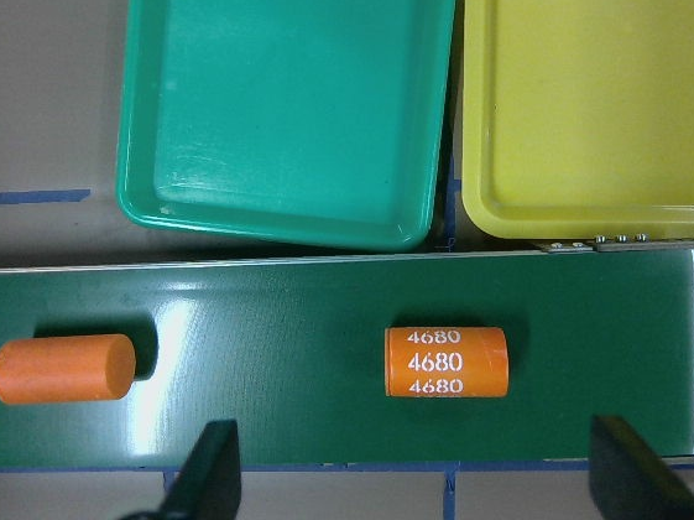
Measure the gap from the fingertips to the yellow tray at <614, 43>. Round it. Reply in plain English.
The yellow tray at <614, 43> is located 40 centimeters from the end effector's fingertips.
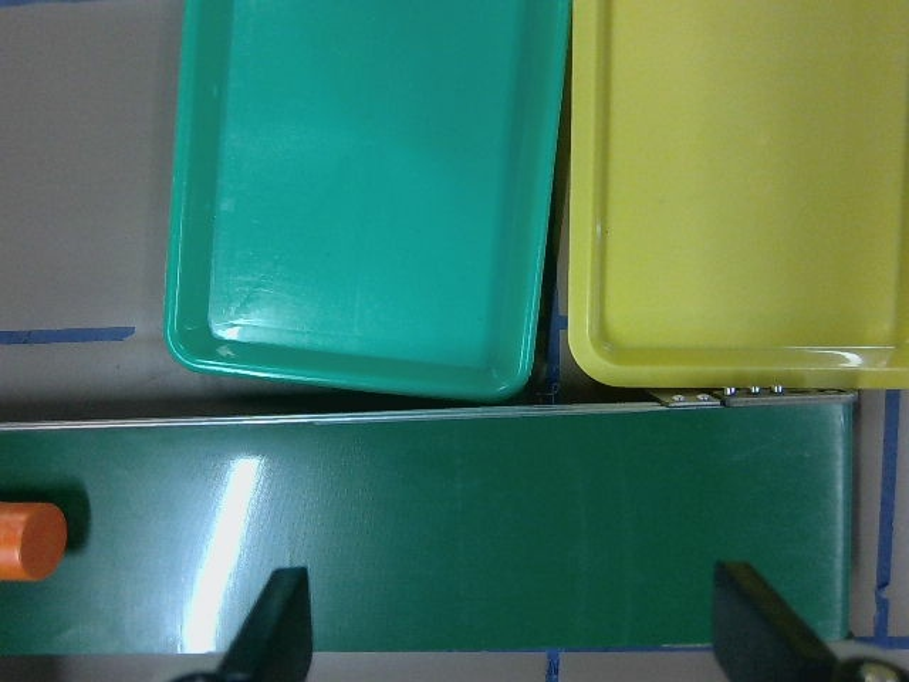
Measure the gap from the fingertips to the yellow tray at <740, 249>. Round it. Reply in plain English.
The yellow tray at <740, 249> is located 37 centimeters from the end effector's fingertips.
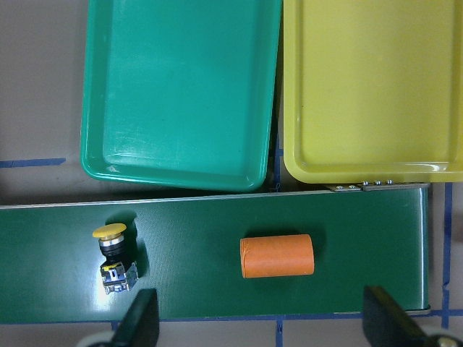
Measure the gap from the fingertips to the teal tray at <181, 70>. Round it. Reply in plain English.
The teal tray at <181, 70> is located 37 centimeters from the end effector's fingertips.
